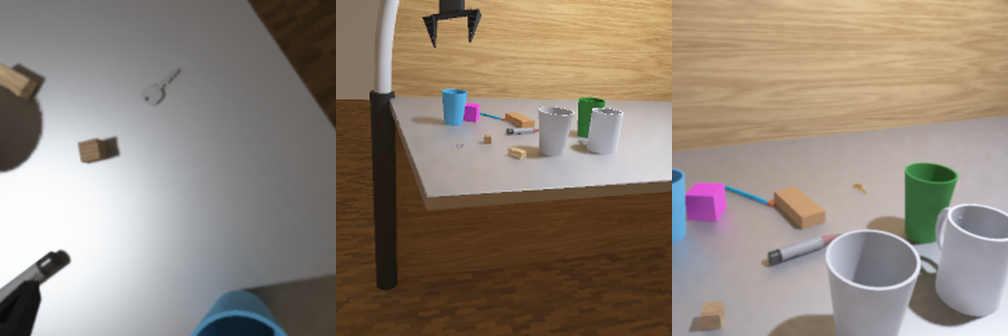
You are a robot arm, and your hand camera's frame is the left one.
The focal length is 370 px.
Camera-to-spot at (290, 171) range?
33.4cm
depth of the marker at (31, 273)
35.4cm
Based on this photo, what's the distance between the cube at (92, 150) and the block at (14, 81)?
11.4cm
Could you estimate how far the block at (14, 81) is from the camera?
37.2cm
